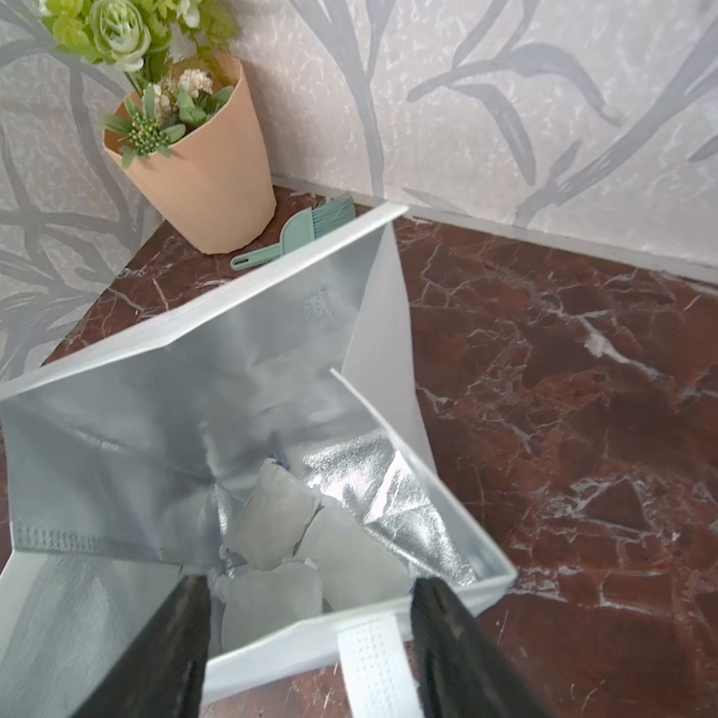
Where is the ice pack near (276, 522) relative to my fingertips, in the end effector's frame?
Left: 3.4 cm, down: 21.1 cm, forward: 21.7 cm.
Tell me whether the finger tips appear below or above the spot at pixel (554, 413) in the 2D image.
Below.
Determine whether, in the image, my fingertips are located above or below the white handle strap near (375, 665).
Above.
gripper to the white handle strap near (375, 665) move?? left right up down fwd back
Right: 2.0 cm, down: 4.5 cm, forward: 1.0 cm.
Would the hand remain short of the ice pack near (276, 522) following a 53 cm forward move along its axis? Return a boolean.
False
